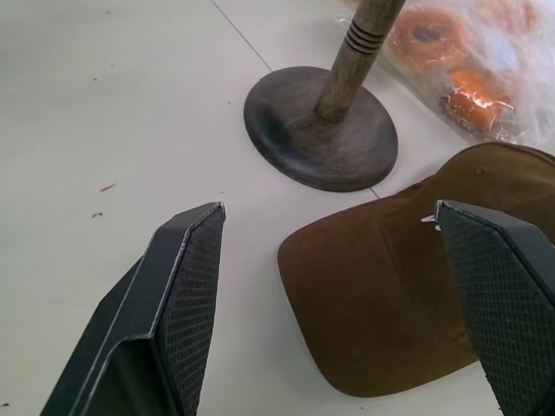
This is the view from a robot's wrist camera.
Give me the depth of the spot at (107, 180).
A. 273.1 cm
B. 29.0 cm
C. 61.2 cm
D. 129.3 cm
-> B. 29.0 cm
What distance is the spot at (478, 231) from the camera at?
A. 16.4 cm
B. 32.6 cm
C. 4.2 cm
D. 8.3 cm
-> D. 8.3 cm
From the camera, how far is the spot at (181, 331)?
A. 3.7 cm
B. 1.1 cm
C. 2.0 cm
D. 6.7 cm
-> D. 6.7 cm
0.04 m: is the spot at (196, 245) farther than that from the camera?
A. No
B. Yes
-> B. Yes
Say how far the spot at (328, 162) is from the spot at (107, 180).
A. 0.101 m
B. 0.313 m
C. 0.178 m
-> C. 0.178 m
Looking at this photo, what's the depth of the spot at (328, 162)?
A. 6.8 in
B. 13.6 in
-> B. 13.6 in
